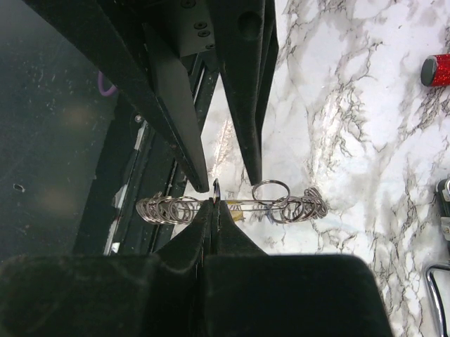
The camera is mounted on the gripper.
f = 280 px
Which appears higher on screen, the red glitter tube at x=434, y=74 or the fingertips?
The red glitter tube at x=434, y=74 is higher in the image.
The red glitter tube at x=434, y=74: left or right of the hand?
right
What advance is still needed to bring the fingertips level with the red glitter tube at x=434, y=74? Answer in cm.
22.9 centimeters more.
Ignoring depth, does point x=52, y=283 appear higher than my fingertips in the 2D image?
No.
